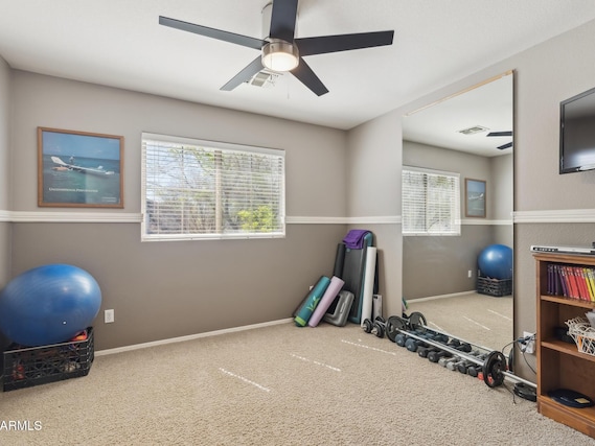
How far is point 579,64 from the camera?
2114 mm

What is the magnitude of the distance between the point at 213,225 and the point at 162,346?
1.36 meters

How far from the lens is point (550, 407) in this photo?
78.7 inches

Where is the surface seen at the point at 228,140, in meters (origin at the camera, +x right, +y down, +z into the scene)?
(-0.80, -0.96, 3.68)

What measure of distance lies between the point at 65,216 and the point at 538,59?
4.13 meters

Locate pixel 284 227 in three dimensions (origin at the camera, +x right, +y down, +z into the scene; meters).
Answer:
(-0.16, 0.05, 4.01)

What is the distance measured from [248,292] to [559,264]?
2.93m

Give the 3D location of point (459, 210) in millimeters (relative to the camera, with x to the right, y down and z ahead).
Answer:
(1582, -123, 3055)

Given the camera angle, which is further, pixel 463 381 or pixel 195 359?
pixel 195 359

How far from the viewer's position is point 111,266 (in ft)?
10.1

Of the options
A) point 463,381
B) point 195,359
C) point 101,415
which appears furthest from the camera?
point 195,359

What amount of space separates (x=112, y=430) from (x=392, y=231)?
10.2 ft

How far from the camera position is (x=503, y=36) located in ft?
7.42

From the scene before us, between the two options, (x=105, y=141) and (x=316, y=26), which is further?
(x=105, y=141)

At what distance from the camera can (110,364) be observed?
9.26 feet

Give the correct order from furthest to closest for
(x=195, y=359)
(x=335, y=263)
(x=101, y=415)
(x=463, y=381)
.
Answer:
1. (x=335, y=263)
2. (x=195, y=359)
3. (x=463, y=381)
4. (x=101, y=415)

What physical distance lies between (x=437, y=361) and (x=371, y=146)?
2.57 metres

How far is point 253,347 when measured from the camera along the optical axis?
3.17 meters

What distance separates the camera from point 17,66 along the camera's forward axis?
2.72 metres

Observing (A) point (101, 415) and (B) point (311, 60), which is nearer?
(A) point (101, 415)

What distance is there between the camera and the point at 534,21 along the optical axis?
209 cm

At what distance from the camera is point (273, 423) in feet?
6.38

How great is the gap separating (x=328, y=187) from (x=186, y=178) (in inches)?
73.7
